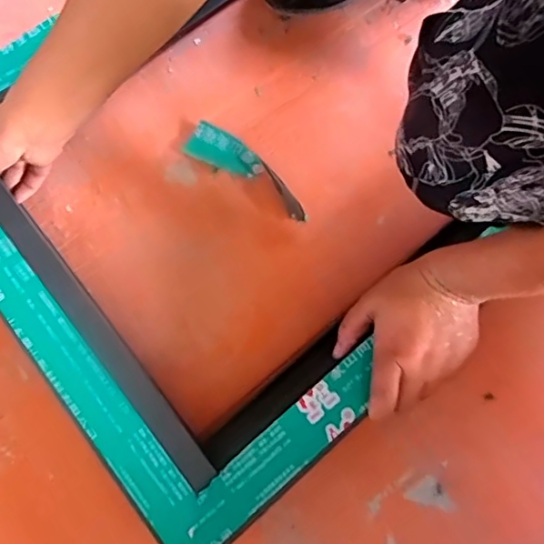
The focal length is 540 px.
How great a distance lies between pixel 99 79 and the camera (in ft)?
1.20

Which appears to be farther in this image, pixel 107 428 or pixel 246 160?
pixel 246 160

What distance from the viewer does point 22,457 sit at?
1.665 ft

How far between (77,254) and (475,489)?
17.20 inches

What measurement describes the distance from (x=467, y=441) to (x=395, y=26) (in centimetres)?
44.8

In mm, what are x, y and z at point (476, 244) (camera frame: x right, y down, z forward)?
(154, -25, 434)

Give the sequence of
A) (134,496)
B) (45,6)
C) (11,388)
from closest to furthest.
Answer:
1. (134,496)
2. (11,388)
3. (45,6)

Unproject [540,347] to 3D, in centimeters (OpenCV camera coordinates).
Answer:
(26.1, 6.9, 58.2)

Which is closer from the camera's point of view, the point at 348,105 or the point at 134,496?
the point at 134,496

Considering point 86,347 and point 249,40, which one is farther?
point 249,40

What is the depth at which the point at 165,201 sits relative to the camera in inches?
22.00

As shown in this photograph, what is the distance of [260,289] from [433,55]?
29.0 cm

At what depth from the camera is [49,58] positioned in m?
0.36

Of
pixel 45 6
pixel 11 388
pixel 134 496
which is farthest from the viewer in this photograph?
pixel 45 6

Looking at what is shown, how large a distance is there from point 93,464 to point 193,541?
0.423ft

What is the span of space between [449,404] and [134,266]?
0.33 meters

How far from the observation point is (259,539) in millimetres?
519

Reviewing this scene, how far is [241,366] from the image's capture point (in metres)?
0.54

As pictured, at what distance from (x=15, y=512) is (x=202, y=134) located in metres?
0.40

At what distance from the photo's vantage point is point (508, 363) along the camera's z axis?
0.57 m

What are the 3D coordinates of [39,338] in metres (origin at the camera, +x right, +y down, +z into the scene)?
(-0.202, 0.056, 0.458)

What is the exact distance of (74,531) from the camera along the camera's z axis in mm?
510

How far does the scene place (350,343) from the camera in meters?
0.50
